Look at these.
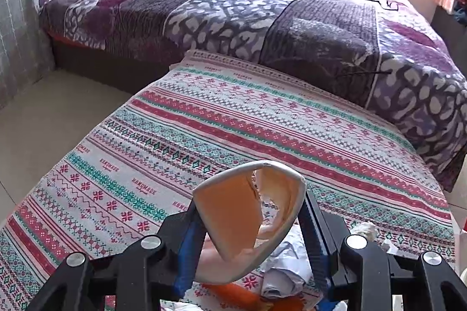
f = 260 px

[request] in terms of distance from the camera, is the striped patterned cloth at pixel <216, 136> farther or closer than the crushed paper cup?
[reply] farther
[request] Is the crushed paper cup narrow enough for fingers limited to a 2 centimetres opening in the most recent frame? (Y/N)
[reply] N
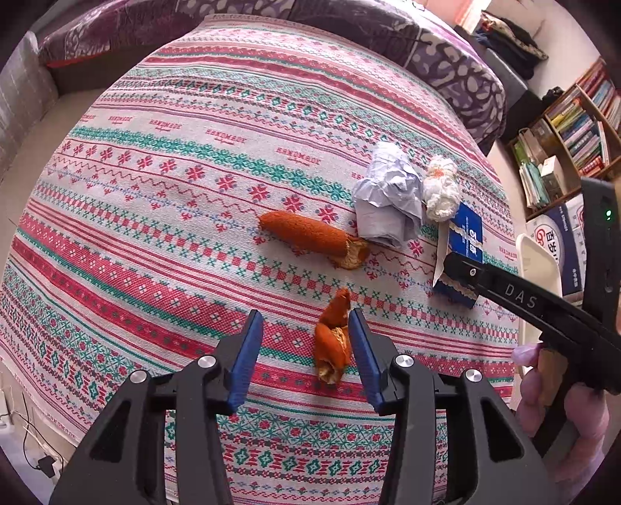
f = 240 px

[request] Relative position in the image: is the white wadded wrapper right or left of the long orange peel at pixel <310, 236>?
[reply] right
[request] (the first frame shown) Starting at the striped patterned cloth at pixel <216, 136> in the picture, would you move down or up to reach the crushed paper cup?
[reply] down
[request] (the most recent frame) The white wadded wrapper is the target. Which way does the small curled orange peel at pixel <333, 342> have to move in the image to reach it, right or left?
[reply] right
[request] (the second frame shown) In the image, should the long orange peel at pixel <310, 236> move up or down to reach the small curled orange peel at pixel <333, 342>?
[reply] down
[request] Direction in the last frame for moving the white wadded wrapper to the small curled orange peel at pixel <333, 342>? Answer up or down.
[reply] down
